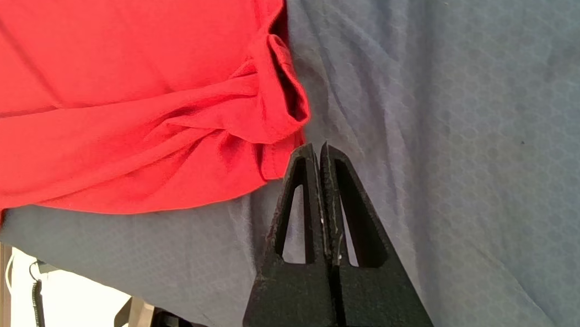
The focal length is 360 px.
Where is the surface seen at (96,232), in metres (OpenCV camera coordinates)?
(-0.185, 0.066, 0.335)

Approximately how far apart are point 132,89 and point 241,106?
12.4 cm

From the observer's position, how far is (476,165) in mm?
202

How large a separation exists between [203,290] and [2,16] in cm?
33.7

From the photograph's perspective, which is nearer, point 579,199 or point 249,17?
point 579,199

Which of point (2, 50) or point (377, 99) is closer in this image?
point (377, 99)

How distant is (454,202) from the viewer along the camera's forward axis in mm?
206

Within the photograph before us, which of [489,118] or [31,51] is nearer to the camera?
[489,118]

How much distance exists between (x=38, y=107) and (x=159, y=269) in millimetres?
195

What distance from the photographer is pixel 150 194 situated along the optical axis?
11.10 inches

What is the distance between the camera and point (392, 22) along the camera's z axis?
0.19 meters

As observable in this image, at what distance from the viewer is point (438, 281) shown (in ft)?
0.69

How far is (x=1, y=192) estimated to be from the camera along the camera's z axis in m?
0.36

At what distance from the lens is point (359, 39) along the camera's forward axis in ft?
0.69

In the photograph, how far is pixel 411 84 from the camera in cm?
18.7

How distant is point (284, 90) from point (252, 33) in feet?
0.25

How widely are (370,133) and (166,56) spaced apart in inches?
6.55

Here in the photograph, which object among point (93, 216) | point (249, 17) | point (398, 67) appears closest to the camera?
point (398, 67)

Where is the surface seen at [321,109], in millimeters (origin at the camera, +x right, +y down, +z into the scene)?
(19, -34, 223)

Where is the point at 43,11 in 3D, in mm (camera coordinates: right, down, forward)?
(-232, -142, 331)

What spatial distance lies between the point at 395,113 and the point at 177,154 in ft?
0.52

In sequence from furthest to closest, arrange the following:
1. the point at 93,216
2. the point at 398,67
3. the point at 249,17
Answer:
the point at 93,216
the point at 249,17
the point at 398,67

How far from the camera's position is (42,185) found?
0.33m
